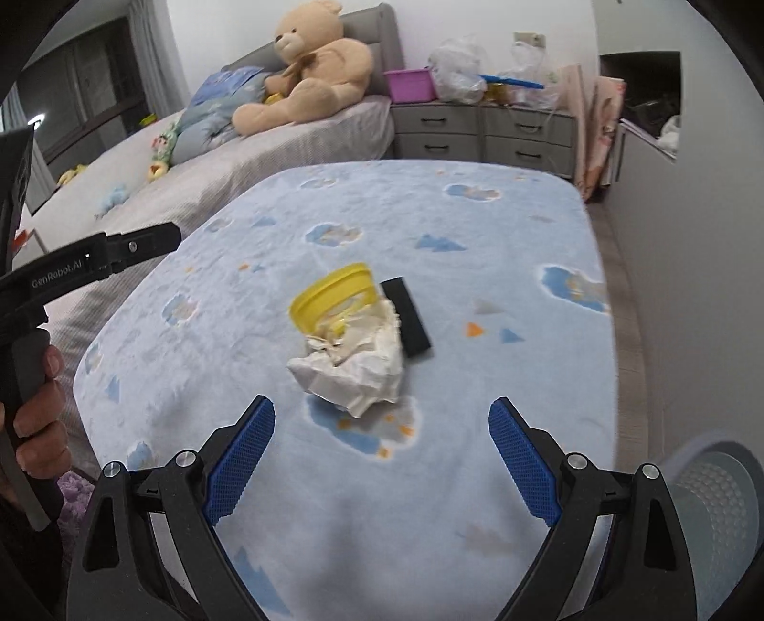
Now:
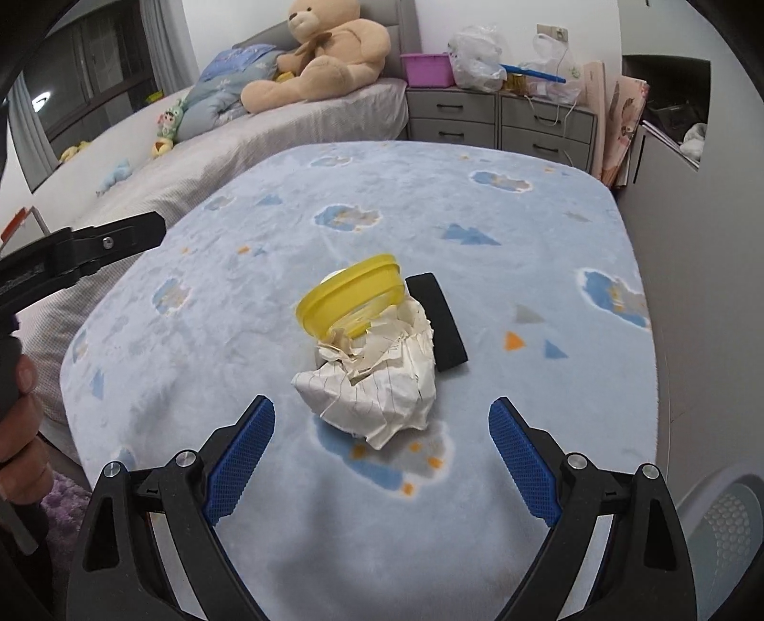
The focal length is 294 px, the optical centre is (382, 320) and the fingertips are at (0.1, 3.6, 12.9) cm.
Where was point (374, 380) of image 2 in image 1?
[351, 361]
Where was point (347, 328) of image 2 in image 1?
[332, 324]
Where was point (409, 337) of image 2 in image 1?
[380, 328]
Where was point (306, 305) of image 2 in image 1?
[297, 305]
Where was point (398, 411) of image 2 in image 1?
[371, 384]
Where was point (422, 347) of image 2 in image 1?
[390, 335]
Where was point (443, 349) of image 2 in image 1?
[411, 338]
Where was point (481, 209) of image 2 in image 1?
[451, 220]
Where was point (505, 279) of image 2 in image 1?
[469, 279]
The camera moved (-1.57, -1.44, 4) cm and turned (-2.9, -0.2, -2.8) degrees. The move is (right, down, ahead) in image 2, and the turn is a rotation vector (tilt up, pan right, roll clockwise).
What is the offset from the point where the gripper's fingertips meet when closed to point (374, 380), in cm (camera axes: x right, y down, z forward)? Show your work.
In image 1: (351, 361)
Lens distortion: small
Without the rotation = (351, 361) rotated by (2.9, 0.2, 2.8) degrees = (351, 344)
Shift in y = 344 - 380 = -36 px
Pixels from centre = 344 - 320 = 24 px
Depth = (focal length * move down - pixels from centre * move ahead) / shift = (294 * (-1.44) - 24 * 4) / (-36) = (-423.36 - 96) / (-36) = -519.36 / (-36) = 14.4 cm
Right of the camera = (x - centre x) * depth / focal length = (374 - 382) * 14.4 / 294 = -0.4 cm
Down from the camera = (y - centre y) * depth / focal length = (380 - 320) * 14.4 / 294 = 2.9 cm
From the fingertips = (right, down, depth) - fingertips = (-0.4, 2.9, 14.4) - (0.1, 3.6, 12.9) = (-0.5, -0.7, 1.5) cm
Would closing now pinch that exact spot? no
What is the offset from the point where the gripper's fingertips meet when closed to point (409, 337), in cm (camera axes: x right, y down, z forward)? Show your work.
In image 1: (380, 328)
Lens distortion: small
Without the rotation = (380, 328) rotated by (2.9, 0.2, 2.8) degrees = (381, 313)
Shift in x = 381 - 409 = -28 px
Pixels from centre = 381 - 382 = -1 px
Depth = (focal length * move right - pixels from centre * move ahead) / shift = (294 * (-1.57) - (-1) * 4) / (-28) = (-461.58 - (-4)) / (-28) = -457.58 / (-28) = 16.3 cm
Right of the camera = (x - centre x) * depth / focal length = (409 - 382) * 16.3 / 294 = 1.5 cm
Down from the camera = (y - centre y) * depth / focal length = (337 - 320) * 16.3 / 294 = 0.9 cm
From the fingertips = (right, down, depth) - fingertips = (1.5, 0.9, 16.3) - (0.1, 3.6, 12.9) = (1.4, -2.7, 3.4) cm
Would closing now pinch that exact spot? no
